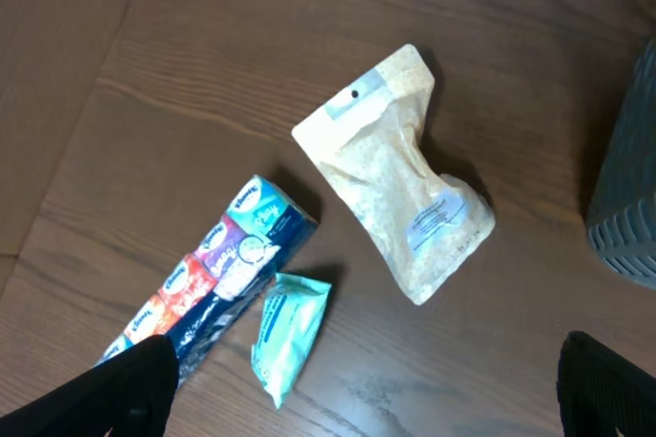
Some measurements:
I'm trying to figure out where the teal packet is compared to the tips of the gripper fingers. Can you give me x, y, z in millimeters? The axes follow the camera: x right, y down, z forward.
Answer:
(-39, 41, 280)
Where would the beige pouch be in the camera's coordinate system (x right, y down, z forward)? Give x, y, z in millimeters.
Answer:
(80, -1, 361)
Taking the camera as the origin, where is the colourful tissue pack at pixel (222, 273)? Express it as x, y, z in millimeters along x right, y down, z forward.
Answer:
(-112, 53, 384)
